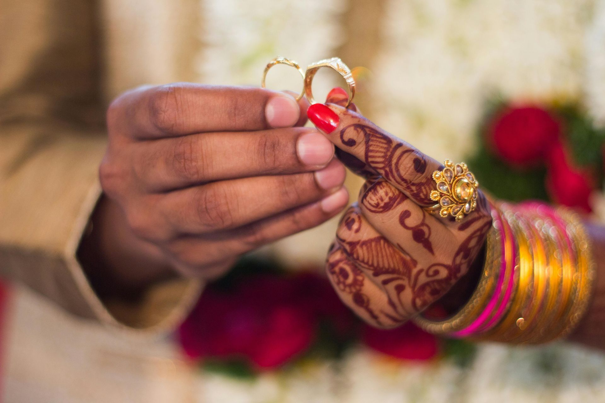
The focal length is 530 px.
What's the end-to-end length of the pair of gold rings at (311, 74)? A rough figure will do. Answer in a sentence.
In real life, the pair of gold rings at (311, 74) is about 37 mm long.
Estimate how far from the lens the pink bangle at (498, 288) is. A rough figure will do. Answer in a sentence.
The range from the camera to the pink bangle at (498, 288) is 235 mm.
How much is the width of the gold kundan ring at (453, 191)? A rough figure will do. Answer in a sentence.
The gold kundan ring at (453, 191) is approximately 20 mm in width.
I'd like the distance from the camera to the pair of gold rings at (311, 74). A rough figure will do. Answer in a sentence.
The z-distance from the camera to the pair of gold rings at (311, 74) is 225 mm.
